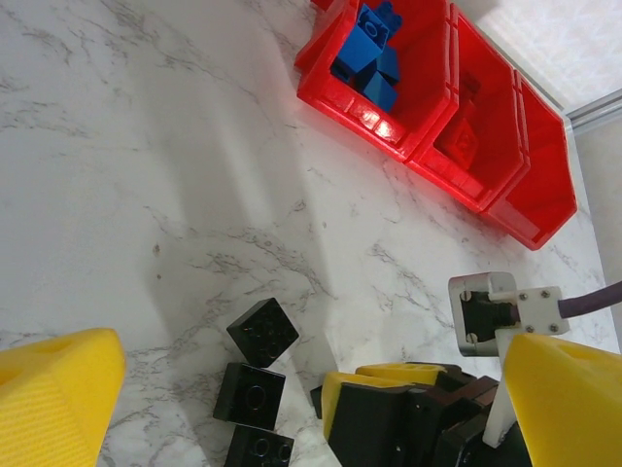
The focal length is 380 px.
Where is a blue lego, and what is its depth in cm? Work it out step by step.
Position in the image: (379, 91)
Edge pixels: (368, 81), (393, 101)
Size in pixels = sqrt((393 - 368)^2 + (101 - 81)^2) = 32 px
Physical size ≈ 3.1 cm
Depth = focal length * physical size / size in pixels = 380 * 3.1 / 32 = 36.8 cm
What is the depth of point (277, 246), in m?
0.281
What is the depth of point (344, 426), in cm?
20.3
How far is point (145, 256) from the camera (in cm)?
22.4
